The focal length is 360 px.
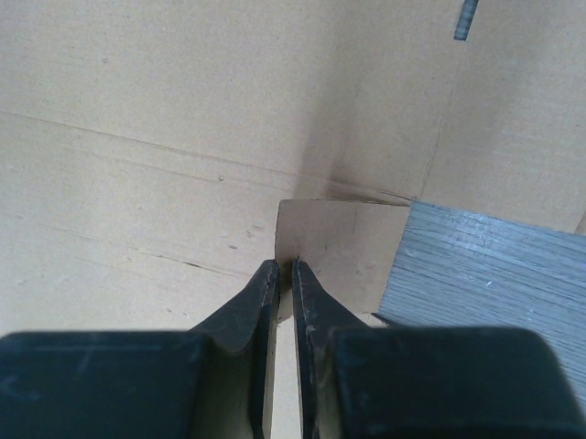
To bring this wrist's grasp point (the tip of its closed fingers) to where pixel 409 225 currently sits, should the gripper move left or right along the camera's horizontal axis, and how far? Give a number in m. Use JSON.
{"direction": "right", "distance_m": 0.054}

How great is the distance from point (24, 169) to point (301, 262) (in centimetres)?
16.6

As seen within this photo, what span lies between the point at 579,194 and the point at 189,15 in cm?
16.5

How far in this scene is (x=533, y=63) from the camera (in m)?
0.121

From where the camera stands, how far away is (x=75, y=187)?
7.51 inches

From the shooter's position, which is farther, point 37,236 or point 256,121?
point 37,236

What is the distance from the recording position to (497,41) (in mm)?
121

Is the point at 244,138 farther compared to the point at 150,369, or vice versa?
the point at 244,138

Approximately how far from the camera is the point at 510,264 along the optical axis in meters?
0.149

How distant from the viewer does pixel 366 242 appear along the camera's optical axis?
0.154 m

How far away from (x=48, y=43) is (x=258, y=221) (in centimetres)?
12.7

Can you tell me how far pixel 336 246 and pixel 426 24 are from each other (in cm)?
8.8

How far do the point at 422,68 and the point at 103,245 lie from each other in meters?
0.182

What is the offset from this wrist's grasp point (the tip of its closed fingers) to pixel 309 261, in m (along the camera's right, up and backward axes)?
(0.011, 0.002, 0.000)

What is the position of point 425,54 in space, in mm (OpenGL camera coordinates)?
(49, 61, -128)

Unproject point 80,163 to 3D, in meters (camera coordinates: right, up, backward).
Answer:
(-0.107, 0.031, -0.184)

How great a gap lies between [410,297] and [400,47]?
10.6 cm

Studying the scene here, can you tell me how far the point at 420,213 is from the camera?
0.150 metres

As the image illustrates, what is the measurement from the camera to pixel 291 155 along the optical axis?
15.4 cm

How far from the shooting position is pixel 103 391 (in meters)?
0.031

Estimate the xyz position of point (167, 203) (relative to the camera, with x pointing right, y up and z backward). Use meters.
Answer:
(-0.060, 0.010, -0.179)

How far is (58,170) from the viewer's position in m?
0.189

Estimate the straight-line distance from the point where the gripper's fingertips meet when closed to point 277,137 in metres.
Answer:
0.054

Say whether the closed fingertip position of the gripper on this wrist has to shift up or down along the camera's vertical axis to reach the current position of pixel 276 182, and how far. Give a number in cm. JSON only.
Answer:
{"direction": "up", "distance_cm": 3.6}

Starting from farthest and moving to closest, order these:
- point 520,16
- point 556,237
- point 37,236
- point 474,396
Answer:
point 37,236 > point 556,237 > point 520,16 > point 474,396

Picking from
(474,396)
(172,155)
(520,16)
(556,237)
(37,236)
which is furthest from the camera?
(37,236)

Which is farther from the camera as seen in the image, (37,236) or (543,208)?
(37,236)
